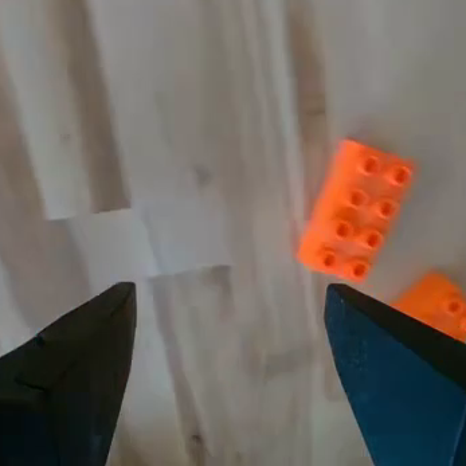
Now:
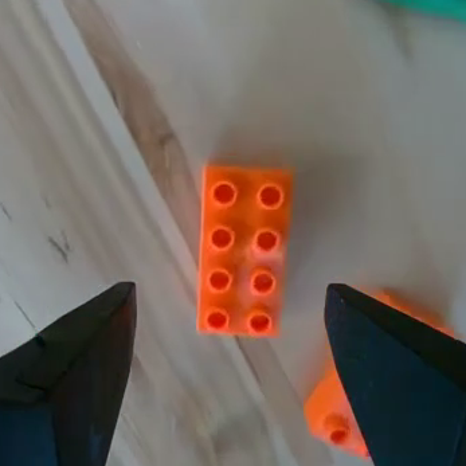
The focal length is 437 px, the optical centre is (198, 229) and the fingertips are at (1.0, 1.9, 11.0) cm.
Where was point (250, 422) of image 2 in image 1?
[300, 355]
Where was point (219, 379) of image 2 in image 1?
[289, 313]
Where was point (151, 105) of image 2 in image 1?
[316, 82]
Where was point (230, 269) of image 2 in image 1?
[353, 223]
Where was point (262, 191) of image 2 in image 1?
[395, 170]
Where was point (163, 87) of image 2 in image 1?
[330, 72]
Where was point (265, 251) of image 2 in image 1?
[383, 216]
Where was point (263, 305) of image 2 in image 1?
[366, 257]
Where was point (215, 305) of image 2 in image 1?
[332, 249]
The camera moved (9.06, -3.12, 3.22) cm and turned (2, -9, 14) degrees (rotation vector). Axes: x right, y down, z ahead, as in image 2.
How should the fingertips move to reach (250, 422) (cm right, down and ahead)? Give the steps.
Same point in image 1: (300, 355)
Lens distortion: small
With the camera's turn undone = (300, 355) rotated by (-2, 9, -14) degrees = (409, 340)
Shift in x = 409 - 250 = 159 px
Pixels from centre = 409 - 198 = 211 px
Depth = (focal length * move right - pixels from centre * move ahead) / shift = (437 * 9.06 - 211 * 3.22) / 159 = (3959.22 - 679.42) / 159 = 3279.8 / 159 = 20.6 cm
Right of the camera = (x - centre x) * depth / focal length = (250 - 198) * 20.6 / 437 = 2.5 cm
Down from the camera = (y - centre y) * depth / focal length = (422 - 229) * 20.6 / 437 = 9.1 cm
From the fingertips = (right, down, depth) - fingertips = (2.5, 9.1, 20.6) - (1.0, 1.9, 11.0) = (1.5, 7.2, 9.6) cm
Is that point where the fingertips would close? no
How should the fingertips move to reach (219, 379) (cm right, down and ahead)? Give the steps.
Same point in image 1: (289, 313)
Lens distortion: small
With the camera's turn undone = (289, 313) rotated by (-2, 9, -14) degrees = (385, 299)
Shift in x = 385 - 219 = 166 px
Pixels from centre = 385 - 198 = 187 px
Depth = (focal length * move right - pixels from centre * move ahead) / shift = (437 * 9.06 - 187 * 3.22) / 166 = (3959.22 - 602.14) / 166 = 3357.08 / 166 = 20.2 cm
Right of the camera = (x - centre x) * depth / focal length = (219 - 198) * 20.2 / 437 = 1.0 cm
Down from the camera = (y - centre y) * depth / focal length = (379 - 229) * 20.2 / 437 = 6.9 cm
From the fingertips = (right, down, depth) - fingertips = (1.0, 6.9, 20.2) - (1.0, 1.9, 11.0) = (0.0, 5.0, 9.2) cm
Is that point where the fingertips would close? no
